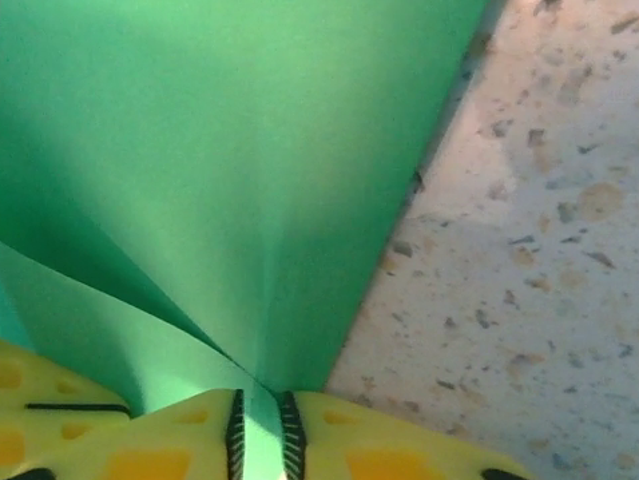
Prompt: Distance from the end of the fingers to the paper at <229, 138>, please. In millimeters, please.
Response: 49

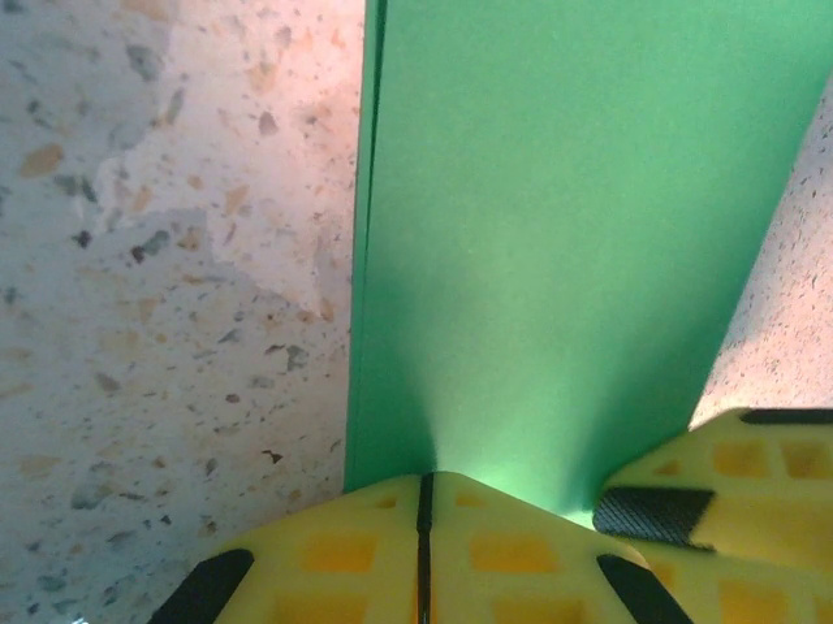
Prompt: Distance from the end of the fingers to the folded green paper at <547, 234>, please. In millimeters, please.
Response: 52

